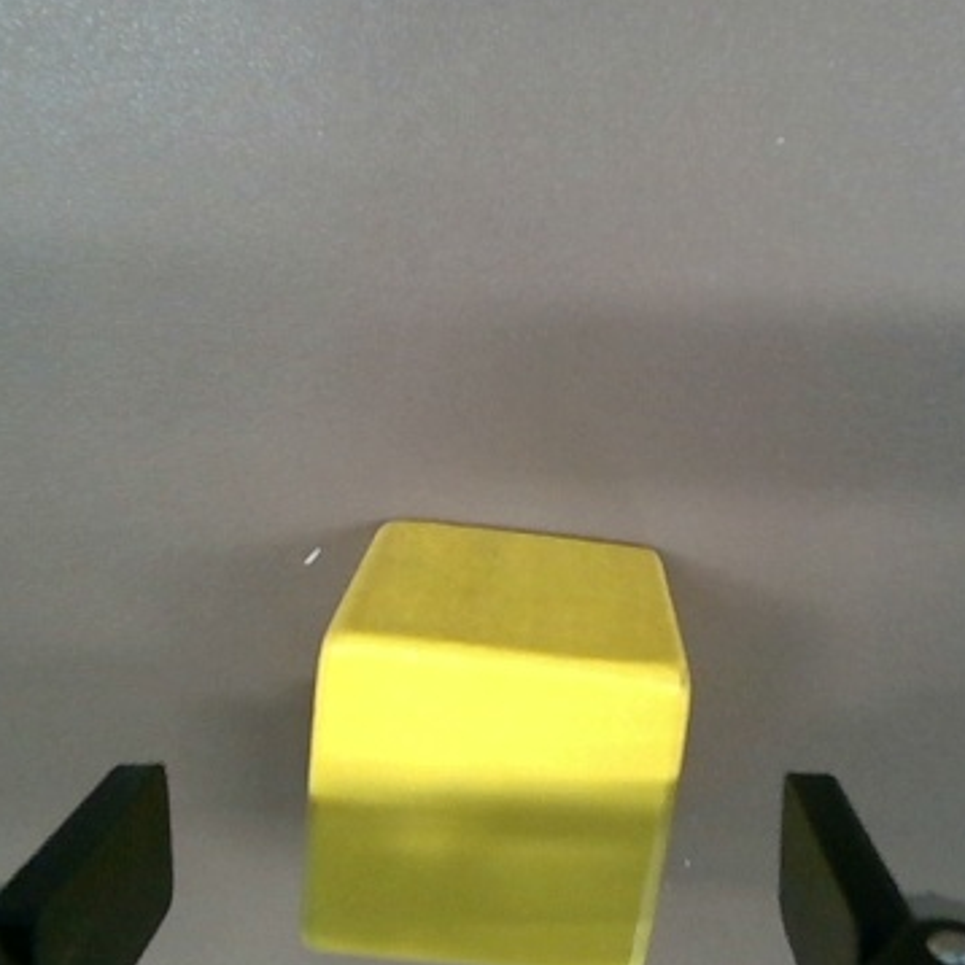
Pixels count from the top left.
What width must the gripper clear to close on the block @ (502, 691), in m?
Just about 0.049 m.
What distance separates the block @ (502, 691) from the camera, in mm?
I'd estimate 140 mm.
